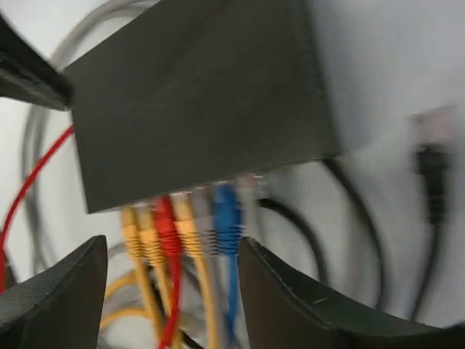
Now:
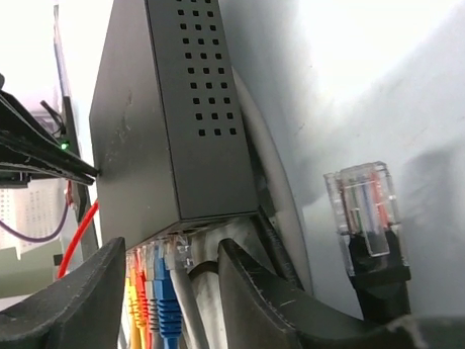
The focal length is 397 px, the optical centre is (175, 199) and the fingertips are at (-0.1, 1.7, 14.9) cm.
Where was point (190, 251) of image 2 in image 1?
[269, 183]
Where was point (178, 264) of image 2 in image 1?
[254, 195]
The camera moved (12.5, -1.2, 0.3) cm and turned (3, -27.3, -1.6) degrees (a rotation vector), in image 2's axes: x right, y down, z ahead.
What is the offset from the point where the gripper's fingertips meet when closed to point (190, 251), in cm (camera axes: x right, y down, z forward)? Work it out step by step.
In image 1: (269, 183)
Lens distortion: small
Without the rotation = (269, 183) rotated by (-3, 27.3, 1.6) degrees = (516, 209)
Disparity in x = 516 - 190 = 326 px
Pixels from centre = 516 - 175 = 341 px
Depth = (focal length * move right - pixels from centre * move ahead) / disparity = (397 * 12.5 - 341 * 0.3) / 326 = (4962.5 - 102.3) / 326 = 4860.2 / 326 = 14.9 cm
Right of the camera = (x - centre x) * depth / focal length = (190 - 175) * 14.9 / 397 = 0.6 cm
Down from the camera = (y - centre y) * depth / focal length = (251 - 199) * 14.9 / 397 = 2.0 cm
From the fingertips = (right, down, depth) - fingertips = (0.6, 2.0, 14.9) - (-0.1, 1.7, 14.9) = (0.7, 0.3, 0.0) cm
If I closed now, would that point be between the fingertips? yes
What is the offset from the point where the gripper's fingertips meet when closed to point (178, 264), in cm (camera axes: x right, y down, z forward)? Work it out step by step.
In image 1: (254, 195)
Lens distortion: small
Without the rotation = (254, 195) rotated by (-3, 27.3, 1.6) degrees = (491, 224)
Disparity in x = 491 - 178 = 313 px
Pixels from centre = 491 - 175 = 316 px
Depth = (focal length * move right - pixels from centre * move ahead) / disparity = (397 * 12.5 - 316 * 0.3) / 313 = (4962.5 - 94.8) / 313 = 4867.7 / 313 = 15.6 cm
Right of the camera = (x - centre x) * depth / focal length = (178 - 175) * 15.6 / 397 = 0.1 cm
Down from the camera = (y - centre y) * depth / focal length = (264 - 199) * 15.6 / 397 = 2.6 cm
From the fingertips = (right, down, depth) - fingertips = (0.1, 2.6, 15.6) - (-0.1, 1.7, 14.9) = (0.2, 0.9, 0.7) cm
If I closed now, would that point be between the fingertips? maybe
